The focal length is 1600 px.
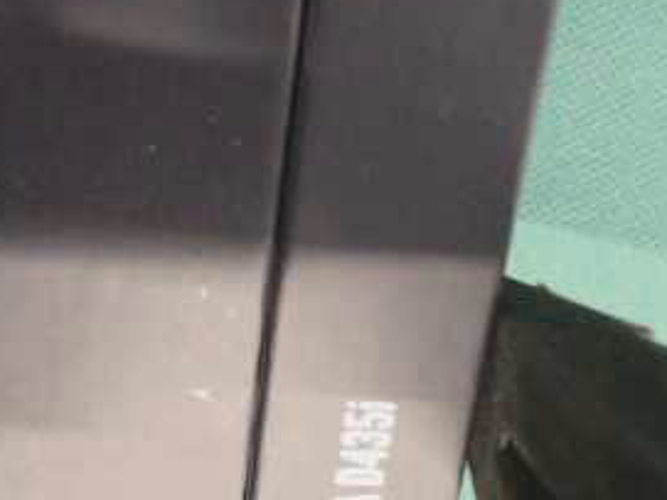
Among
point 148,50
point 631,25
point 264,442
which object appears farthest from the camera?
point 631,25

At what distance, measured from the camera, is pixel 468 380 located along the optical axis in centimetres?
14.2

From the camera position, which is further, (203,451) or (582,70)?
(582,70)

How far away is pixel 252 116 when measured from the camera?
127 mm

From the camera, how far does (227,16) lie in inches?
4.81

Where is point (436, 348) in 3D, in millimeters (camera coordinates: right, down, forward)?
(9, 9, 141)

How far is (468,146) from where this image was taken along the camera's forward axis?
130mm

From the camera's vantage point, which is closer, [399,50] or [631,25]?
[399,50]

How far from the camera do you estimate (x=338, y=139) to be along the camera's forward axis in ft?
0.42

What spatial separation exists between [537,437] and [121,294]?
37 mm

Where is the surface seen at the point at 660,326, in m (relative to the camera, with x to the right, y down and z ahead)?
(0.052, 0.012, 0.262)

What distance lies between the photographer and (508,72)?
0.416 ft

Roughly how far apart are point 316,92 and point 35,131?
0.02 meters

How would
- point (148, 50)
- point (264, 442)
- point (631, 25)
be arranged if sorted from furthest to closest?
point (631, 25) → point (264, 442) → point (148, 50)

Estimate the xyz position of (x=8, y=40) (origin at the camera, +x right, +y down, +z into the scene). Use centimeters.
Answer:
(-2.5, -1.6, 12.1)

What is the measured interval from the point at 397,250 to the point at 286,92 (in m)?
0.02

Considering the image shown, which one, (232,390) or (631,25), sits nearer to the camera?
(232,390)

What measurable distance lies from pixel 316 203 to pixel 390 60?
1.4 cm

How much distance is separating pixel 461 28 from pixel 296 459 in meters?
0.04

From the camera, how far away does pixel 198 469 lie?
0.476 feet

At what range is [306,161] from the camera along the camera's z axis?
0.13m

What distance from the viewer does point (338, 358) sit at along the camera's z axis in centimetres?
14.0
